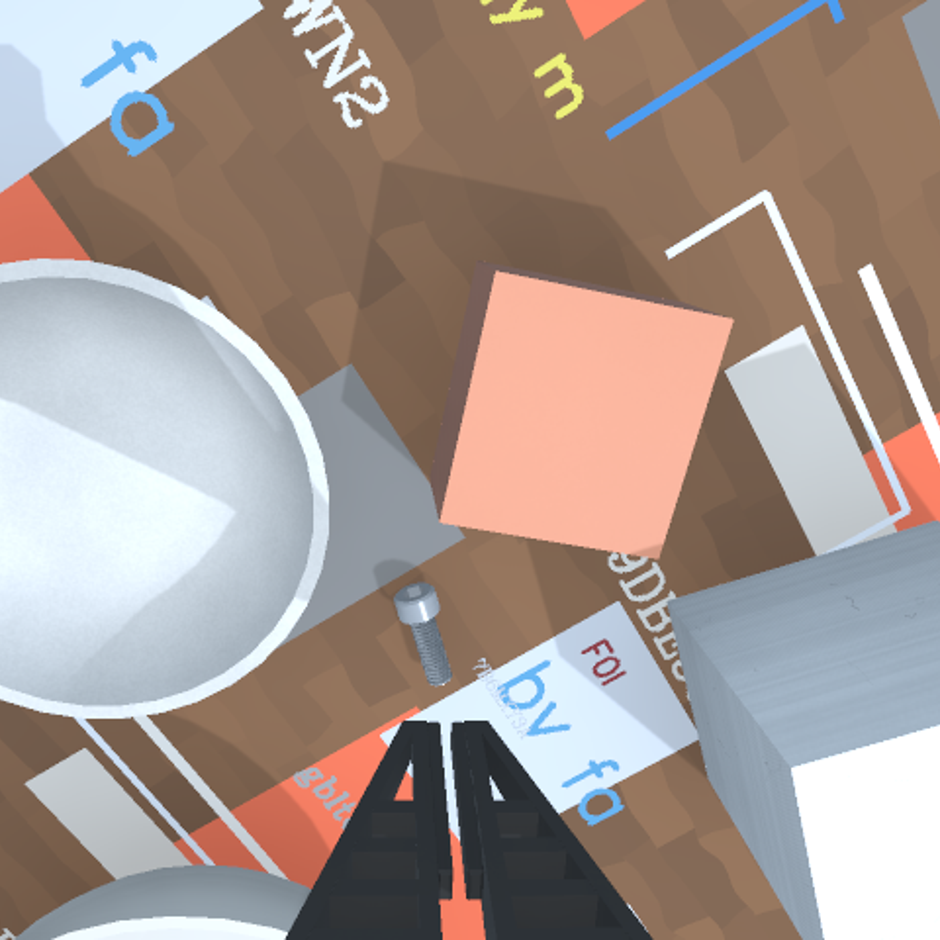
**Before approaching the bowl at (79, 488), how far must I move horizontally and vertically to be lined up? In inches, please. Digits only. Use signs: + is right and down.**
-2.9, -1.2

**I need the distance between the fingertips and the bolt. In inches, please. Digits only.**
1.6

**Between the block at (572, 410) and the spot at (34, 590), which lies closer to the gripper fingers?**
block at (572, 410)

**Going by the picture from the wrist, should the gripper shift up or shift down to point at the spot at (267, 284)?**
up

